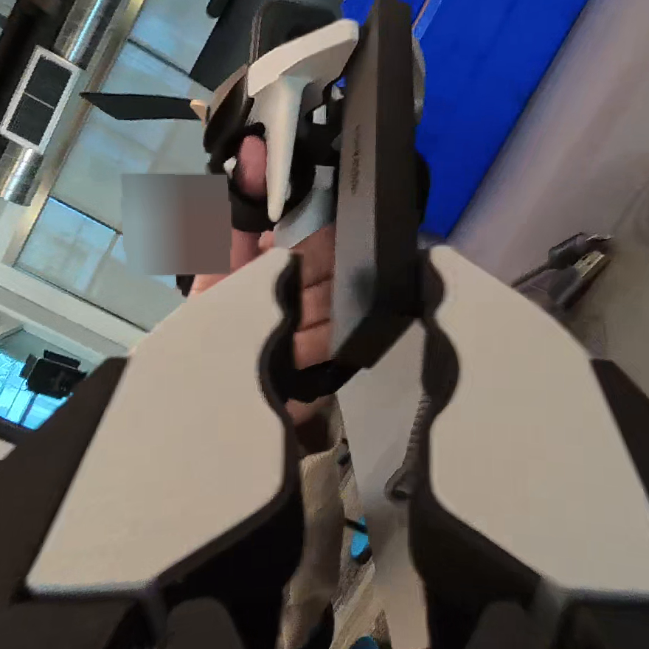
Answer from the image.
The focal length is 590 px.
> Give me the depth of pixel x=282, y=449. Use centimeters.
Roughly 7.9 centimeters.
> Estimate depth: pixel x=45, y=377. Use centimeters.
The depth is 387.5 centimeters.
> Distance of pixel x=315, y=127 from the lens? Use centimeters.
24.6 centimeters, roughly.
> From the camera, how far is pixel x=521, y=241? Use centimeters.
It's 34.0 centimeters away.
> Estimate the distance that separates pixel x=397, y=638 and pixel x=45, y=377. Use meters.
roughly 4.030 meters
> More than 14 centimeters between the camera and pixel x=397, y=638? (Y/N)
Y.
